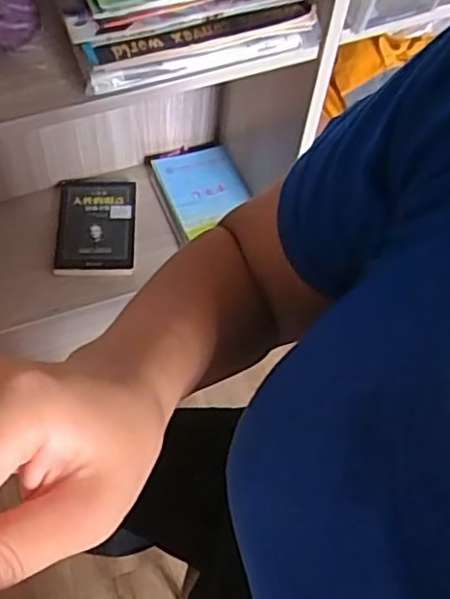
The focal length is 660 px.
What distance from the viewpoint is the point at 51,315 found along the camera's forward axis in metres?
1.114

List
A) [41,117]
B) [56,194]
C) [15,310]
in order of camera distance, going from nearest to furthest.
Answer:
[41,117] < [15,310] < [56,194]

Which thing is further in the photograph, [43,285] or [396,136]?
[43,285]

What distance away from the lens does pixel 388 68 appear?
1.174m

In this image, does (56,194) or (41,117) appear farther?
(56,194)

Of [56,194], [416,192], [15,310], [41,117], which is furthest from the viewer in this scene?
[56,194]

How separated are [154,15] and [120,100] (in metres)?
0.106

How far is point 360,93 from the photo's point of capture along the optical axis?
3.837ft

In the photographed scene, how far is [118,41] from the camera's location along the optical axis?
0.803 meters

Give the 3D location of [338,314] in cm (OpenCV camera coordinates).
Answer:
(5.0, 0.8, 30.2)

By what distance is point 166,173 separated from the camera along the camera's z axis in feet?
4.202

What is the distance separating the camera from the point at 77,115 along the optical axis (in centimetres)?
80.8

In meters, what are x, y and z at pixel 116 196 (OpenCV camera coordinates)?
(-0.207, -0.190, 1.248)

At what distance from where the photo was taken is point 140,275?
3.811 feet

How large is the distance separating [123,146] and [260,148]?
10.23 inches

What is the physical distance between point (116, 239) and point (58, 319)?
180mm

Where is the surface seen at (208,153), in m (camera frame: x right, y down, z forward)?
(-0.036, -0.277, 1.309)

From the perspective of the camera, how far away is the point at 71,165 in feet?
4.264

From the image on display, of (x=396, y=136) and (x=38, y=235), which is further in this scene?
(x=38, y=235)

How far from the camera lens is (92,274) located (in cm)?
114.2

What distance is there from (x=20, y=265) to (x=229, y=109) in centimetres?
47.5

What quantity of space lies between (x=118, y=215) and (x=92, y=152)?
0.152 meters

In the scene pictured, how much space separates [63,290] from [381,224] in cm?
89.4
